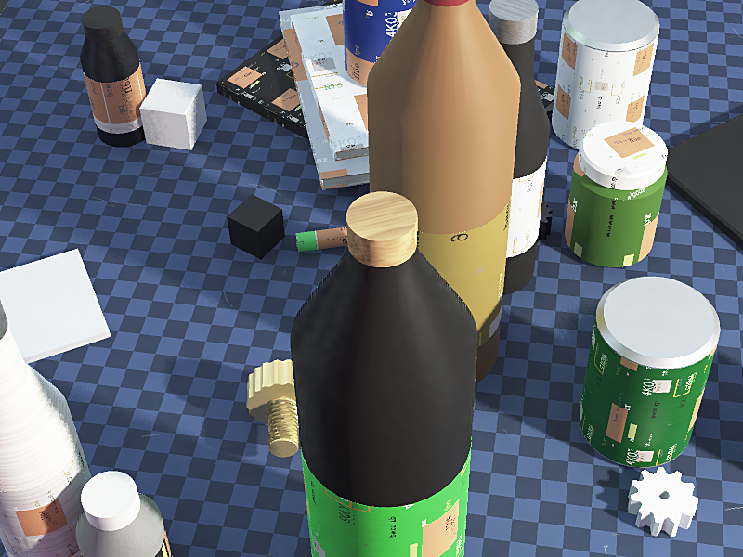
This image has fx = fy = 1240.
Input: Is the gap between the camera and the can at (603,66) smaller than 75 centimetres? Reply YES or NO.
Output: NO
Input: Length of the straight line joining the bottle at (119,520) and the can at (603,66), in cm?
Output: 51 centimetres
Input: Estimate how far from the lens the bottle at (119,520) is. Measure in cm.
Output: 67 centimetres
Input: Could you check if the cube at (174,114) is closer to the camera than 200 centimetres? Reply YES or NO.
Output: YES
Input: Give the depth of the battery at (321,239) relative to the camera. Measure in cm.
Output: 94 centimetres
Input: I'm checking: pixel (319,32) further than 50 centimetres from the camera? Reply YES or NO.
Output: YES
